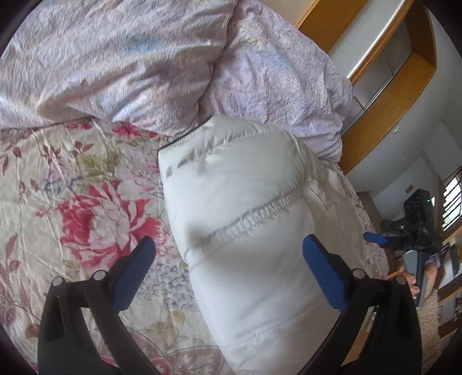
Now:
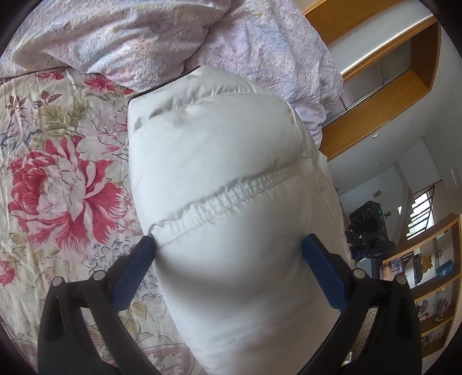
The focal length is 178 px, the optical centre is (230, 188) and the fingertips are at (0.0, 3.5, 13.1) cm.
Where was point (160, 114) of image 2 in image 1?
[185, 164]
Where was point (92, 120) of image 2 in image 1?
[126, 165]
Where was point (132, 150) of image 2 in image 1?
[166, 193]
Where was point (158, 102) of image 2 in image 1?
[182, 154]
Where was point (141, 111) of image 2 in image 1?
[169, 161]
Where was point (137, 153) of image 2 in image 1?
[171, 196]
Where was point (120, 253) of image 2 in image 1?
[162, 272]
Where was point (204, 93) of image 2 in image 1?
[218, 142]
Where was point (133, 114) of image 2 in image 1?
[163, 164]
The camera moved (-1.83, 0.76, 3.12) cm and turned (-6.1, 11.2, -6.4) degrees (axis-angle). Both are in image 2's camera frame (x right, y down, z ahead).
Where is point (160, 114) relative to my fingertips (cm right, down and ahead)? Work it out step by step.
In image 1: (185, 164)
Lens distortion: too large to triangulate
Depth ≈ 11.1 cm
Right of the camera ≈ -4.9 cm
Down from the camera ≈ -5.2 cm
Offset = (right, down, depth) - fingertips = (-4.9, -5.2, 11.1) - (0.0, 3.5, 13.1) = (-4.9, -8.7, -2.0) cm
Between the fingers? no
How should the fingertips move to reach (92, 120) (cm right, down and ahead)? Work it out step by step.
In image 1: (126, 165)
Lens distortion: too large to triangulate
Depth ≈ 14.5 cm
Right of the camera ≈ -15.6 cm
Down from the camera ≈ -7.7 cm
Offset = (right, down, depth) - fingertips = (-15.6, -7.7, 14.5) - (0.0, 3.5, 13.1) = (-15.6, -11.2, 1.4) cm
Between the fingers? no
